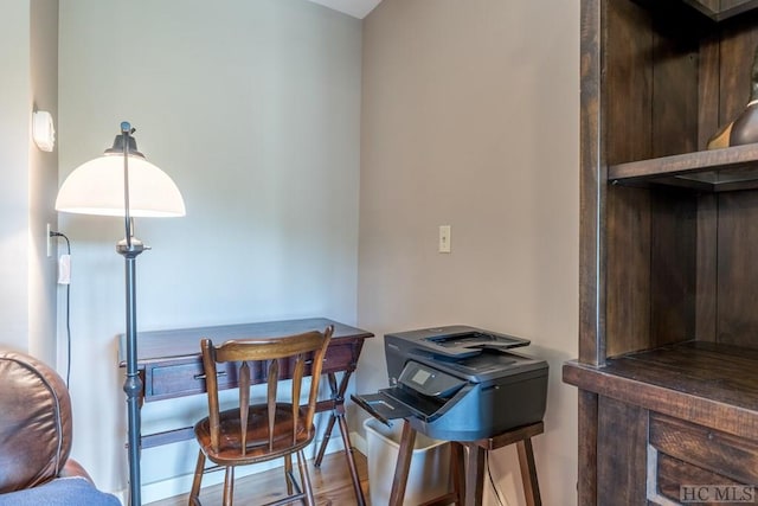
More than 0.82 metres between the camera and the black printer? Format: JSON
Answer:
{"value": true}
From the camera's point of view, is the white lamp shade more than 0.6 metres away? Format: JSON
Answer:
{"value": true}
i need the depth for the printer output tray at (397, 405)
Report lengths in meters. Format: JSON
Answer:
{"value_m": 1.31}
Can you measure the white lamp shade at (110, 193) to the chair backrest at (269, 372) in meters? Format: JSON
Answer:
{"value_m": 0.69}
